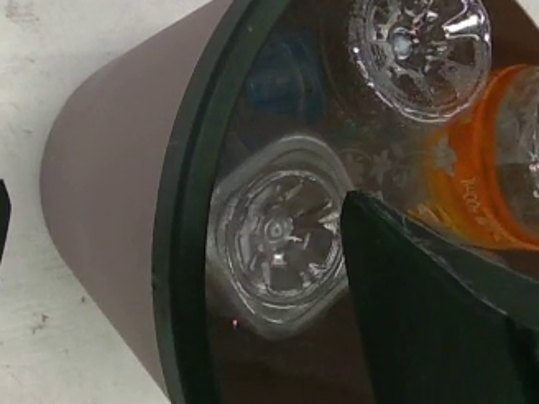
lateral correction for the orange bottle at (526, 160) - right
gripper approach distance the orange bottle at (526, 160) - 1.6 inches
